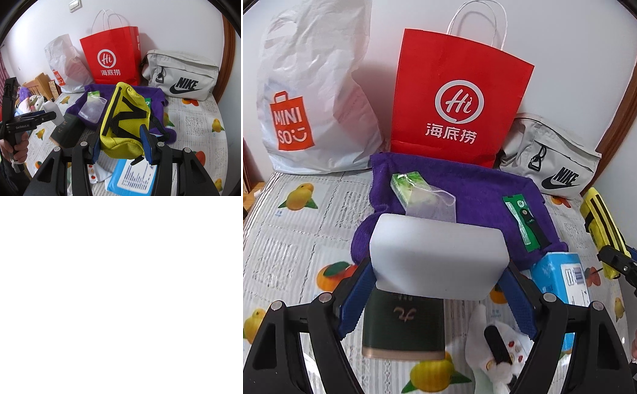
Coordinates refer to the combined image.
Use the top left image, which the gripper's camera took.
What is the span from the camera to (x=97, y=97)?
1.210 ft

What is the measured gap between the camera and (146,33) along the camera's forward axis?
0.327 metres

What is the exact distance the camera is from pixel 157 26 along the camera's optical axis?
0.943 feet

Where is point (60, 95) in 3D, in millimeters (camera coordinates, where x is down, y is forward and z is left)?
(-46, 520, 415)

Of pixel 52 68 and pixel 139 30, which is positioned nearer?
pixel 139 30

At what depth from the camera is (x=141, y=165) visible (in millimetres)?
155

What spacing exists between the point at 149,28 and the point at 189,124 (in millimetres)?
428

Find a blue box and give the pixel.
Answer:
[131, 177]

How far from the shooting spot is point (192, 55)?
26.7 centimetres

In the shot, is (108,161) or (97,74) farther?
(97,74)

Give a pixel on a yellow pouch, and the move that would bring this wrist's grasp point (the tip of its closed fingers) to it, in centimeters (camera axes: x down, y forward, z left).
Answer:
(126, 120), offset (-1.2, -0.1, -0.5)

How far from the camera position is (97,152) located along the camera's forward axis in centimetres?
7.4

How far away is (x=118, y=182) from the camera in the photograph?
0.443 feet

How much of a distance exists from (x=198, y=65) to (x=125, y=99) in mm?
332

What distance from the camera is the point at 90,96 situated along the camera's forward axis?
0.391 metres

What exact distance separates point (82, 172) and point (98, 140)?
0.041m

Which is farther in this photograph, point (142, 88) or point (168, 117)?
point (142, 88)

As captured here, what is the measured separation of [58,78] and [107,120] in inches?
17.98

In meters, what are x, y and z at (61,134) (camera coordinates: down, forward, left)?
(0.098, 0.231, 0.188)

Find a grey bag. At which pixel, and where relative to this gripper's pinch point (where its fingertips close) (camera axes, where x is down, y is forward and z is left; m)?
(182, 75), offset (-0.135, 0.148, -0.218)
